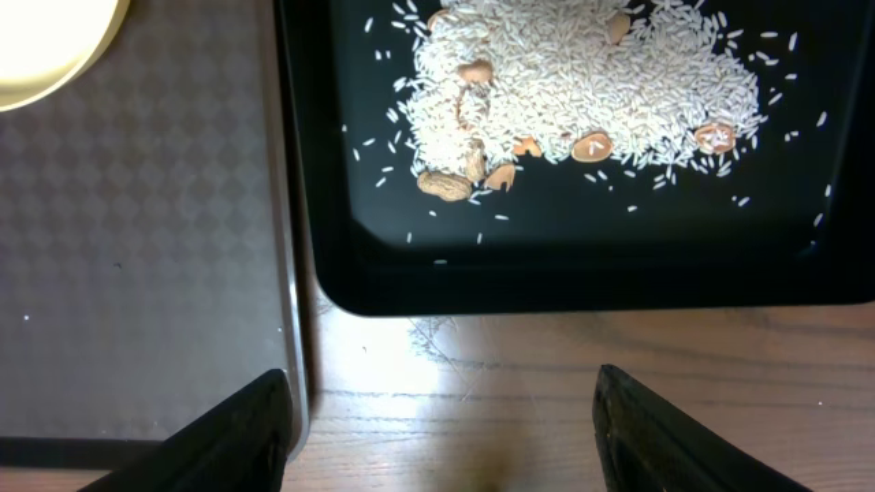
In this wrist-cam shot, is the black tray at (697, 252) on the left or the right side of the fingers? For the black tray at (697, 252), it's right.
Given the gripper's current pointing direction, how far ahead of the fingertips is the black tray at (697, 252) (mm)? 142 mm ahead.
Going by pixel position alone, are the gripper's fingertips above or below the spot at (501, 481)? In the image, the gripper's fingertips are above the spot at (501, 481).
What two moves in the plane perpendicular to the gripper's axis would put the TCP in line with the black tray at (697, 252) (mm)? Move 141 mm to the right and 31 mm down.
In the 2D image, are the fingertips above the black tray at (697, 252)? No.
